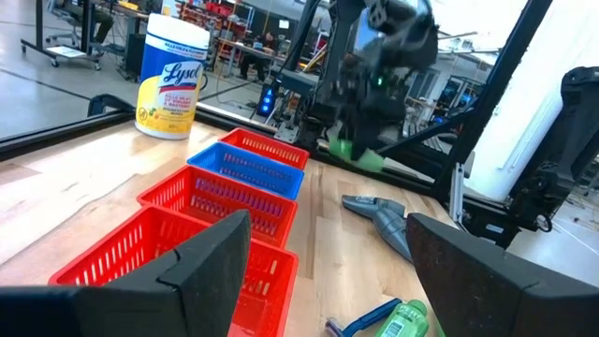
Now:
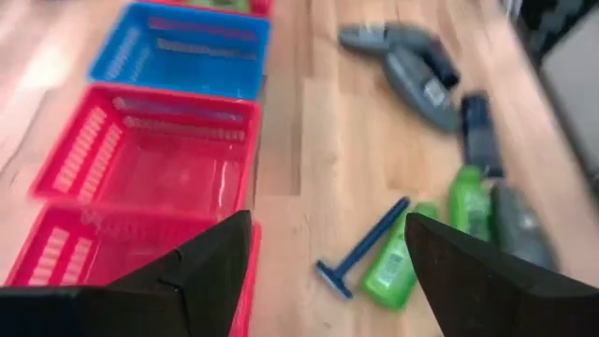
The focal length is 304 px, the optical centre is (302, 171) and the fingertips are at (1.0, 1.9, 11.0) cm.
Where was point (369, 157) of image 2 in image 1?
[365, 268]
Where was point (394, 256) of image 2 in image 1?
[395, 324]
